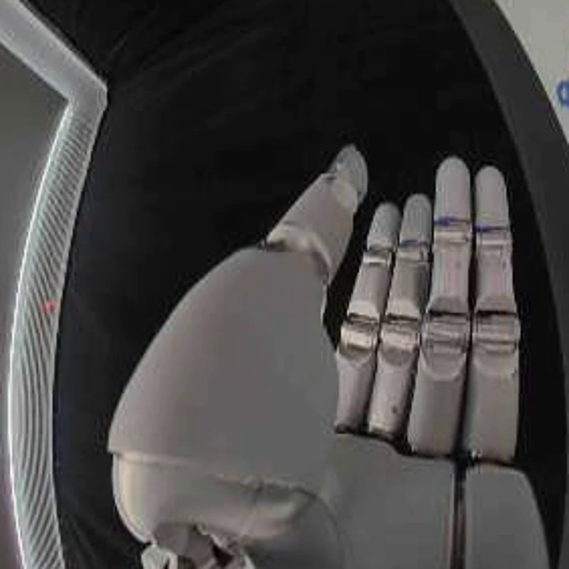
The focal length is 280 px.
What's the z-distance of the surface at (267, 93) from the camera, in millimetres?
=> 830 millimetres
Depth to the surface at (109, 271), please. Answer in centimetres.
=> 108.4 centimetres
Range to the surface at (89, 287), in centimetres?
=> 115.3 centimetres
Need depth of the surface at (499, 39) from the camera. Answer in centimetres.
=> 20.5 centimetres
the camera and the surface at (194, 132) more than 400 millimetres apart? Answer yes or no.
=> yes
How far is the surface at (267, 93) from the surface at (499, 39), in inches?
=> 29.5 inches
